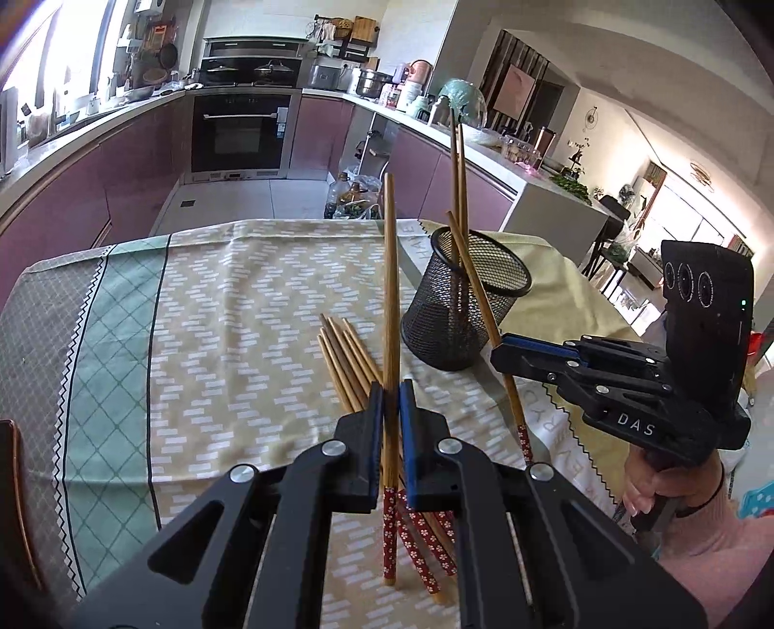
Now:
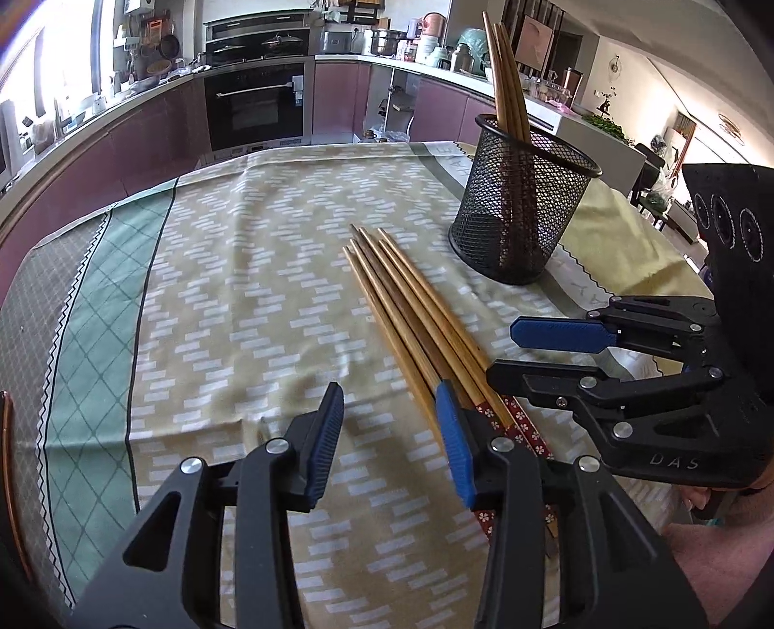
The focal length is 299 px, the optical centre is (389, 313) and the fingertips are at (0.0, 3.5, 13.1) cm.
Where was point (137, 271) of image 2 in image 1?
[140, 333]
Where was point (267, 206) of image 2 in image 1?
[251, 284]
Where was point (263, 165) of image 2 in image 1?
[247, 237]
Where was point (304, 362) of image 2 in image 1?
[286, 431]
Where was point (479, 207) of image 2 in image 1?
[430, 298]
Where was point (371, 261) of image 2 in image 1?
[336, 349]
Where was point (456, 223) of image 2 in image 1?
[408, 314]
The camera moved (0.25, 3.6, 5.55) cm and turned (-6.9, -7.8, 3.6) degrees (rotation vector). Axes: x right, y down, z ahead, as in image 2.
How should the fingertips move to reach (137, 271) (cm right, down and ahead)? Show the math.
In image 1: (140, 333)
Lens distortion: significant, but it mostly cancels in the depth
Corrected for the turn = (140, 333) rotated by (6.9, 7.8, -3.6) degrees = (203, 310)
Parallax in x = 203 − 137 = 66 px
Pixels from centre = 203 − 389 = -186 px
Depth = (focal length × move right − pixels from centre × move ahead) ÷ parallax = (299 × 0.25 − (-186) × 5.55) ÷ 66 = (74.75 − (-1032.3)) ÷ 66 = 1107.05 ÷ 66 = 16.8 cm
Right of the camera ≈ -19.5 cm
Down from the camera ≈ -3.3 cm
Offset = (right, down, depth) − fingertips = (-19.5, -3.3, 16.8) − (0.0, 3.5, 13.1) = (-19.5, -6.8, 3.7) cm
Between the fingers? no
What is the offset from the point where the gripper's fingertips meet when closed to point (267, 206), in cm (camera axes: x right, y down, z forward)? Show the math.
In image 1: (251, 284)
Lens distortion: too large to triangulate
Depth by eye ≈ 22.2 cm
Right of the camera ≈ -10.1 cm
Down from the camera ≈ -8.9 cm
Offset = (right, down, depth) − fingertips = (-10.1, -8.9, 22.2) − (0.0, 3.5, 13.1) = (-10.1, -12.4, 9.1) cm
Between the fingers? no
